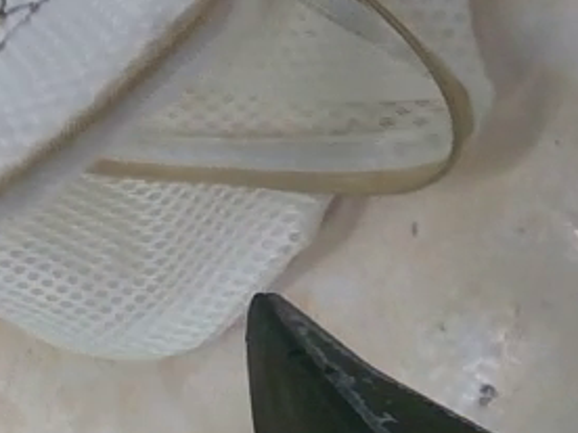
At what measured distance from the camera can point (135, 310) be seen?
0.915 ft

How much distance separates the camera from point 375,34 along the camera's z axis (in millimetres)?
238

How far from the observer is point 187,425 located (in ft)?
0.93

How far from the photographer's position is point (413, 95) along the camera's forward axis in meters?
0.24

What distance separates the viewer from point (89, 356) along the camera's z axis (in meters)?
0.30

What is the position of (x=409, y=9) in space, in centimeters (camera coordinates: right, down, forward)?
(2.9, -5.2, 23.3)

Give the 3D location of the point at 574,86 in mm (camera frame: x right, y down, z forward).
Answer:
(64, -30, 225)

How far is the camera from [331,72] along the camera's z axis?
0.25 metres

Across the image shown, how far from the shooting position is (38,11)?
20.2cm

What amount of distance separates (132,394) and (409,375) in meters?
0.10

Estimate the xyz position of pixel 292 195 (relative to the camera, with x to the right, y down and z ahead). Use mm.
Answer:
(0, -6, 254)

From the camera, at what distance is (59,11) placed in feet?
0.65

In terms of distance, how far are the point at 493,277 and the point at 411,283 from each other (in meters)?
0.02

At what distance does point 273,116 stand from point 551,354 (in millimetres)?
92

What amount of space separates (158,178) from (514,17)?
105 mm

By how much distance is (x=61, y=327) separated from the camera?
11.41 inches
